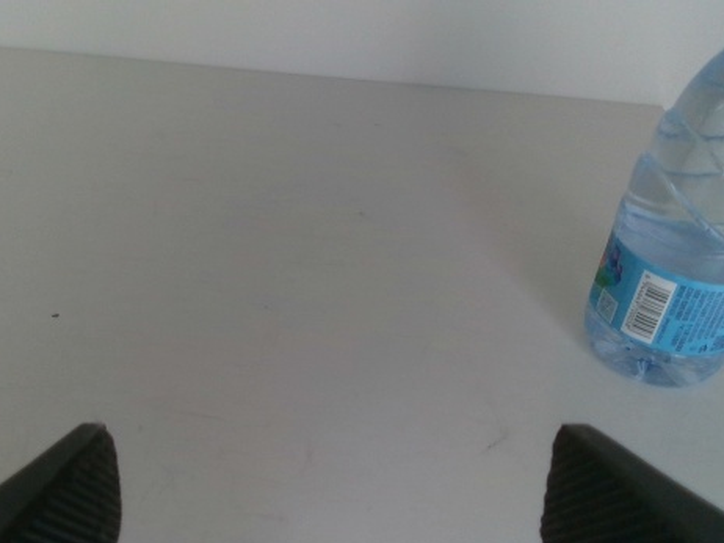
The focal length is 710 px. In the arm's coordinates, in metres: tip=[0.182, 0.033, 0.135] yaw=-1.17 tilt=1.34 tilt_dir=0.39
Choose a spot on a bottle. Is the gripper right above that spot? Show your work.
Bottle: at (709, 204)
Spot straight below the gripper: below the image
Offset right in the image ≈ 0.154 m
Offset up in the image ≈ 0.168 m
Image right, in the arm's axes = (cos(yaw), sin(yaw)) = (cos(-1.17), sin(-1.17)) = (0.390, -0.921)
Image up, in the arm's axes = (-sin(yaw), cos(yaw)) = (0.921, 0.390)
Move = offset right × image right + offset up × image up = 0.154 × (0.390, -0.921) + 0.168 × (0.921, 0.390) = (0.215, -0.076) m
New position = tip + move = (0.182, 0.033) + (0.215, -0.076) = (0.397, -0.043) m
Length of the move = √(0.215² + (-0.076)²) = 0.228 m
Lined up (within 0.02 m)? 0.228 ≥ 0.02, so no
